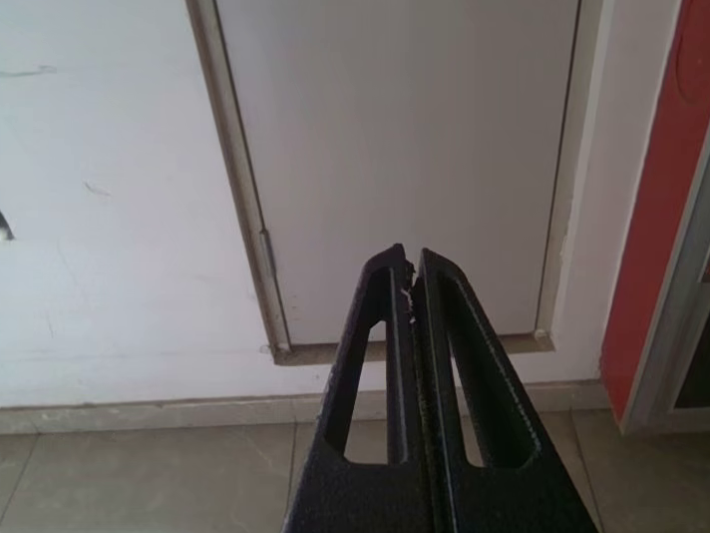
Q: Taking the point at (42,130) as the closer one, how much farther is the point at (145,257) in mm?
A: 153
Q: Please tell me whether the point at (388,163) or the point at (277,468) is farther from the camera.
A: point at (277,468)
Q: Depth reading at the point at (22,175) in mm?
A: 1059
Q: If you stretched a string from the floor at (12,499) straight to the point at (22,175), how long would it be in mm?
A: 744
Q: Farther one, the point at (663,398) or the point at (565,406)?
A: point at (565,406)
